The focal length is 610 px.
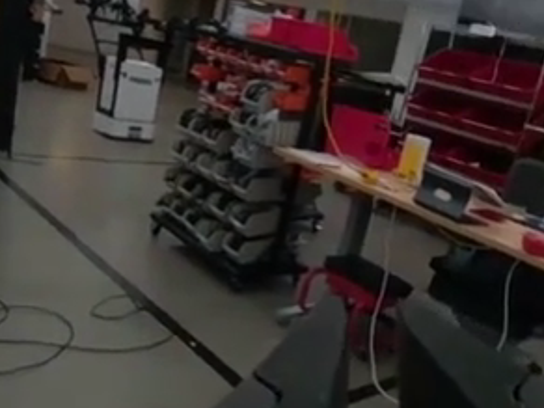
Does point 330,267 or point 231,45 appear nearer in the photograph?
point 330,267

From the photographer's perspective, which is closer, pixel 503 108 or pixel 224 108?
pixel 224 108

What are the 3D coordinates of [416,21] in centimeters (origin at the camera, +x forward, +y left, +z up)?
(509.7, -123.0, 154.3)

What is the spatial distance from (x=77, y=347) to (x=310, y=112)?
153.5 cm

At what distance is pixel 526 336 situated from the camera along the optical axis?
242.7 centimetres

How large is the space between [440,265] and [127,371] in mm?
1399

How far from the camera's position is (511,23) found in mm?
4885

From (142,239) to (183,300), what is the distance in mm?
813

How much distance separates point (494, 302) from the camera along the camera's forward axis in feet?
7.870

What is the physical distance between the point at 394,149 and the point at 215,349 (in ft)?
4.033

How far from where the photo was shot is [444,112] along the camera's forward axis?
4760 millimetres

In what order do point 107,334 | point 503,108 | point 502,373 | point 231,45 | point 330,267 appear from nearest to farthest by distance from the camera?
point 502,373 → point 107,334 → point 330,267 → point 231,45 → point 503,108

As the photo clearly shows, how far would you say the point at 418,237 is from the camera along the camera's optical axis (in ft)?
11.701

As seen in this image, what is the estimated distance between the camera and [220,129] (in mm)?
3409

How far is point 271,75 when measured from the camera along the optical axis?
3075mm

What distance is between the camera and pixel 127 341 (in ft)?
8.113

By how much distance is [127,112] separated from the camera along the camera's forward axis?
592.9 centimetres

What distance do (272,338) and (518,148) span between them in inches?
102.58

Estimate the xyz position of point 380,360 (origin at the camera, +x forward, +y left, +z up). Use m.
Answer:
(2.775, -0.514, -0.735)

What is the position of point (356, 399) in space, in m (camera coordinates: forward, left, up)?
(2.407, -0.347, -0.797)

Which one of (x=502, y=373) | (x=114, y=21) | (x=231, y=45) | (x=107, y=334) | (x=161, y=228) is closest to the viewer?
(x=502, y=373)

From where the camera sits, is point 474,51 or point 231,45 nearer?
point 231,45

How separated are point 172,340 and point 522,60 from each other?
3451mm
